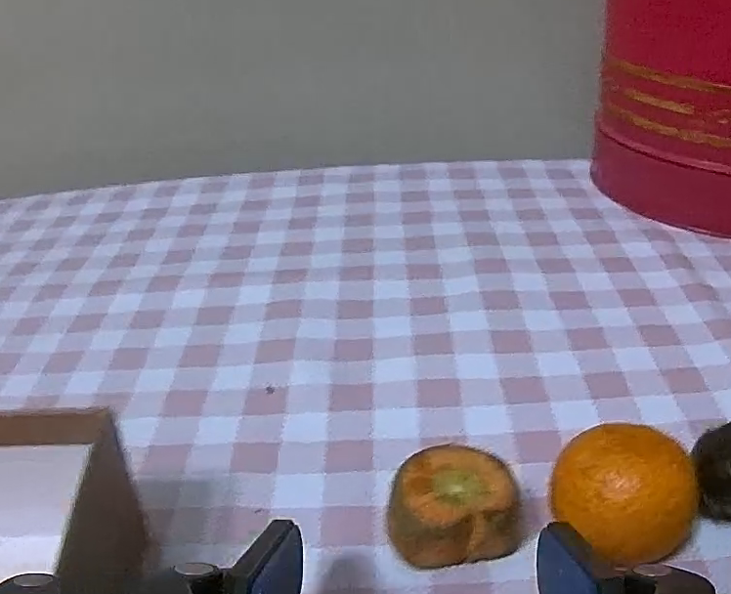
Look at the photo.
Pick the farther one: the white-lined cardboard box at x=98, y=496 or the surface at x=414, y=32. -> The surface at x=414, y=32, I'd say.
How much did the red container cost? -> The photo can't show what it cost.
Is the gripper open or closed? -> The gripper is open, with a gap between its two fingers.
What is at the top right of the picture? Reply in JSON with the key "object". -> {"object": "red container with gold stripes"}
